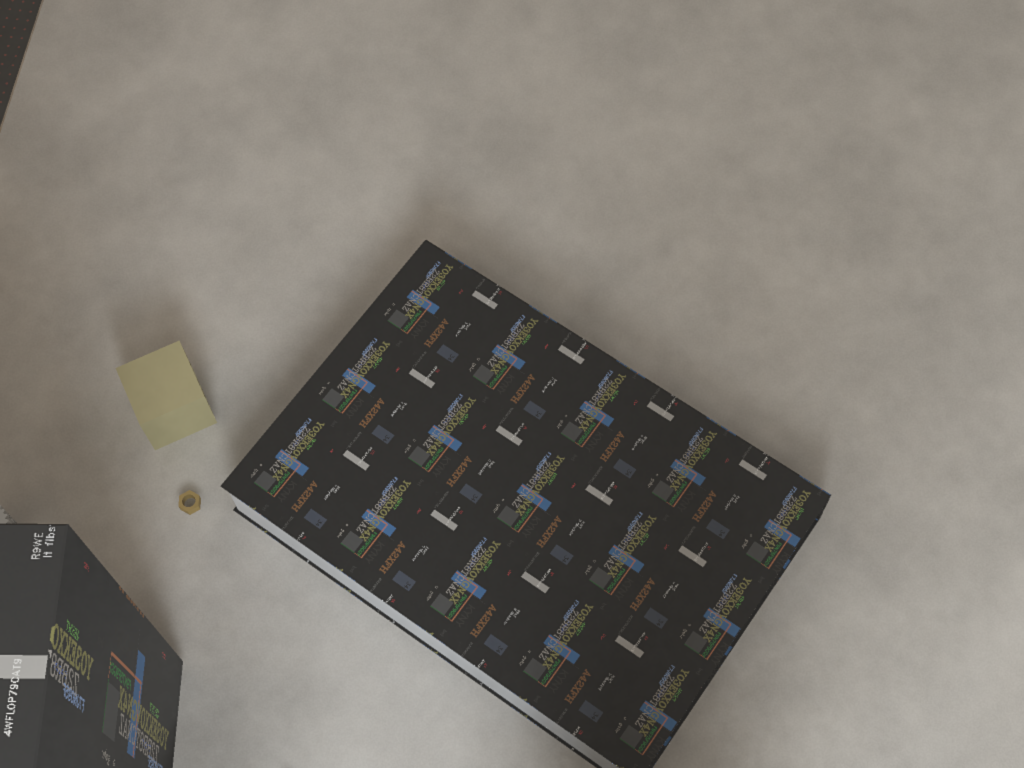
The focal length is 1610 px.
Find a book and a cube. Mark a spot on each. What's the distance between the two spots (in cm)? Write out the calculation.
Book: pixel (528, 508), depth ≈ 73.3 cm
Cube: pixel (166, 395), depth ≈ 76.0 cm
Difference across the image ≈ 17.9 cm
Depth difference = 76.0 − 73.3 = 2.7 cm
Distance = √(difference across the image² + depth difference²) = √(17.9² + 2.7²) = 18.1 cm
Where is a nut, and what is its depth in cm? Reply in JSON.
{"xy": [187, 496], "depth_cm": 77.1}
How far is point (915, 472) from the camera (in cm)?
77.3
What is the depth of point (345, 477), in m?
0.74
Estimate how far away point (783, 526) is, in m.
0.73
